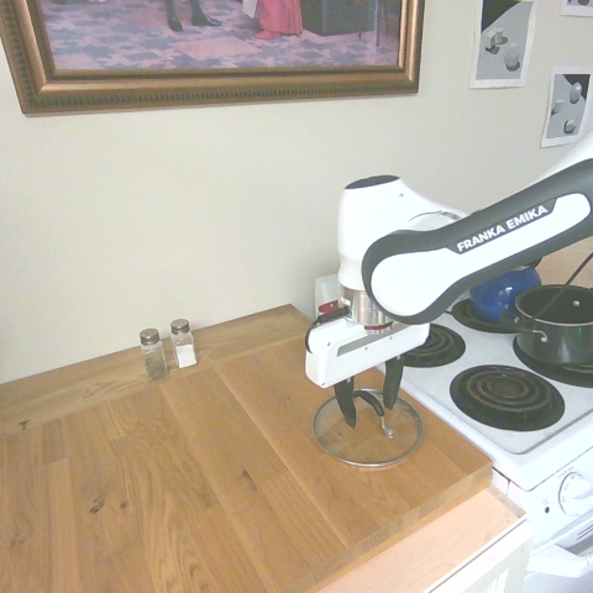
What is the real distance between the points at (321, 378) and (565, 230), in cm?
33.5
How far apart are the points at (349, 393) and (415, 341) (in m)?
0.13
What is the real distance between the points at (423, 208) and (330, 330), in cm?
18.7
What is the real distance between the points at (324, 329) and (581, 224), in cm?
31.6
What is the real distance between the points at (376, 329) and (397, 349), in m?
0.07
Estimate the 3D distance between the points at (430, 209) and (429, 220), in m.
0.03
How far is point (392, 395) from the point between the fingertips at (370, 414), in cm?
4.3
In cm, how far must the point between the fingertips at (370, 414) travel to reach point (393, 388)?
5.2
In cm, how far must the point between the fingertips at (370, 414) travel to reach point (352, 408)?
5.6
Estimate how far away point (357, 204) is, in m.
0.57
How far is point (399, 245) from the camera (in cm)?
48.2
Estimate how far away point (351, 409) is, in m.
0.69
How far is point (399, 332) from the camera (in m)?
0.69
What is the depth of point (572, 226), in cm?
41.8
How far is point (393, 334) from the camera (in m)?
0.68
